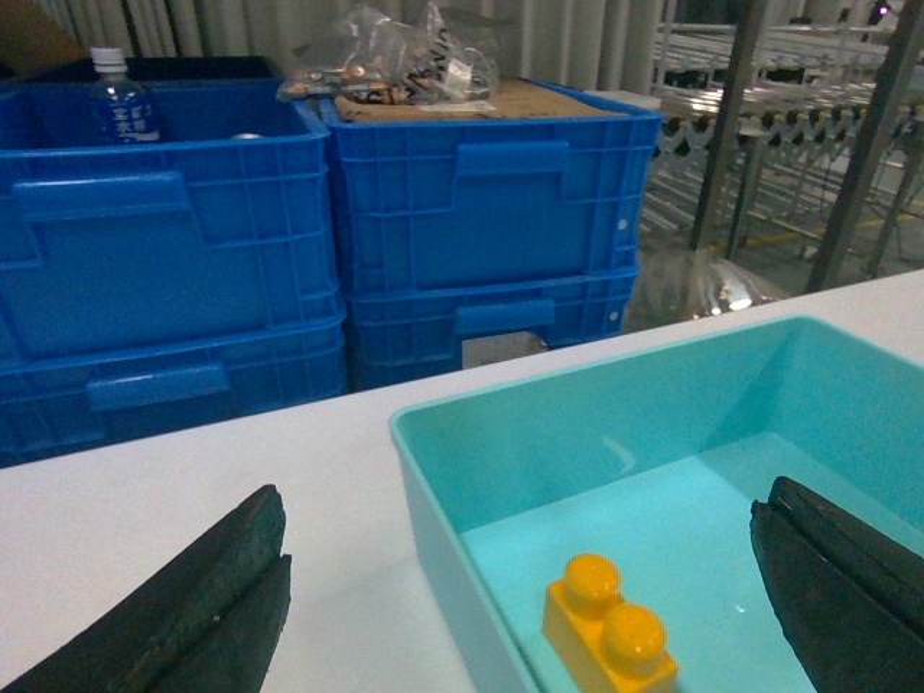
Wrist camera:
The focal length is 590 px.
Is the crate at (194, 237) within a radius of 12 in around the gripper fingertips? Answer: No.
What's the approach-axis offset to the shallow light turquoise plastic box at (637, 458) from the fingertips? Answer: About 23.7 cm.
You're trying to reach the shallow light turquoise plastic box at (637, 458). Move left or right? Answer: That's right.
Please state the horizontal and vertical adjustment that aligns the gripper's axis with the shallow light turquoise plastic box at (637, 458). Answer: It's 10.5 cm right and 19.2 cm down.
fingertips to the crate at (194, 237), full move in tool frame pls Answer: It's 22.0 cm left, 7.3 cm down and 35.6 cm forward in the gripper's frame.
